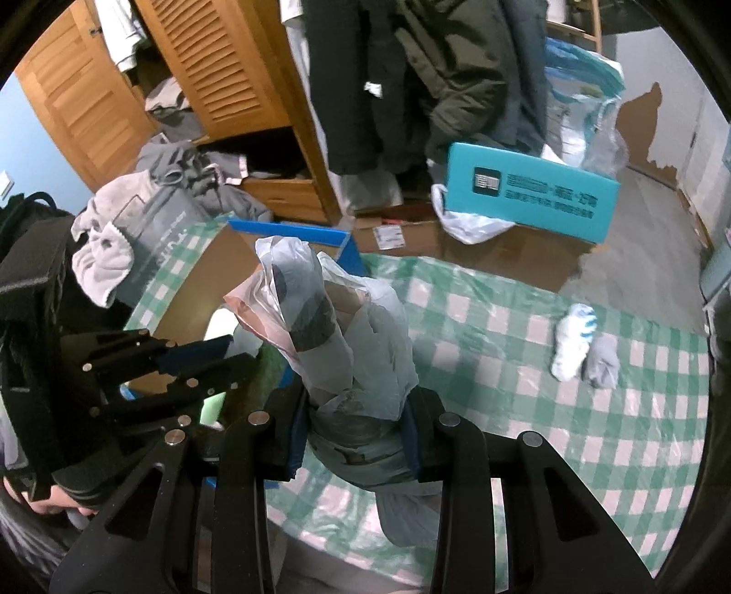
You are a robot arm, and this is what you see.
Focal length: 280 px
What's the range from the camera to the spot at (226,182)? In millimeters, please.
968
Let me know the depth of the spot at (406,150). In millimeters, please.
526
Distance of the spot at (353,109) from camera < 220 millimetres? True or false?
False
